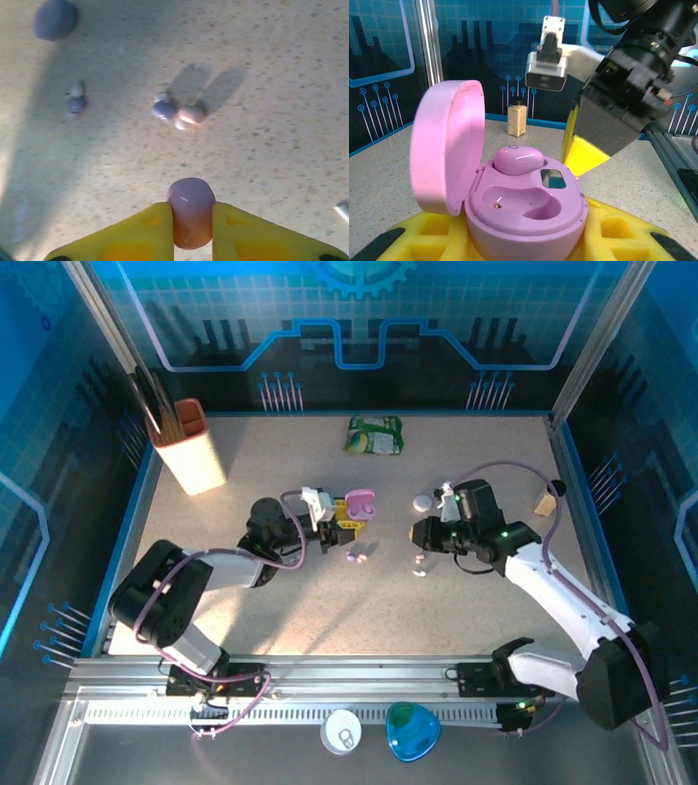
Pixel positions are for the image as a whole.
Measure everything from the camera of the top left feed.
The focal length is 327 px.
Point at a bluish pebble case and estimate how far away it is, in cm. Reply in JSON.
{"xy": [54, 18], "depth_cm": 36.7}
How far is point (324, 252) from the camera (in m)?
0.06
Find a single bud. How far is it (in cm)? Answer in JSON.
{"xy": [75, 100], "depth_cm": 35.5}
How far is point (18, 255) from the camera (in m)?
0.41
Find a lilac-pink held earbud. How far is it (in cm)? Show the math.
Position in the image: (190, 201)
Endpoints: (187, 178), (199, 247)
Size in the image = sqrt((199 - 187)^2 + (247 - 178)^2) = 70 px
Actual size: about 2.0 cm
Depth = focal length * actual size / size in the image = 327 * 2.0 / 70 = 9.3 cm
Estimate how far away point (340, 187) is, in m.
0.21
